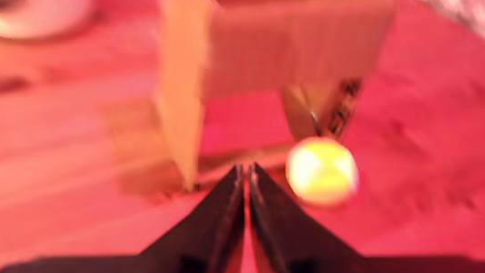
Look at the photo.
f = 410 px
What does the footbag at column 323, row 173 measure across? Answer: 6cm.
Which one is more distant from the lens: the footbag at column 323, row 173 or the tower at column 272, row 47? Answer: The footbag.
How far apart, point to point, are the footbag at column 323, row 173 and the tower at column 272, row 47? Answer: 13cm.
